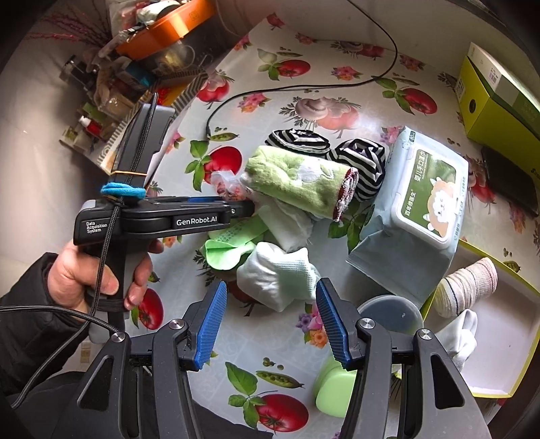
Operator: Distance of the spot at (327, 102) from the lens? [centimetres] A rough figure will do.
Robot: Roughly 28 cm.
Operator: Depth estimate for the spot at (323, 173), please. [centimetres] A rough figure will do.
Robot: Looks like 18 cm.
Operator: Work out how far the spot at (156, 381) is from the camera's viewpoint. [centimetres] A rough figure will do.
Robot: Roughly 5 cm from the viewpoint.
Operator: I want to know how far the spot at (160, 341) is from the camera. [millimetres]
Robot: That's 64 mm.
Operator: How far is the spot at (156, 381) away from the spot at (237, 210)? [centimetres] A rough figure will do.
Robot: roughly 18 cm
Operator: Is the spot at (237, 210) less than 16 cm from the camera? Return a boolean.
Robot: false
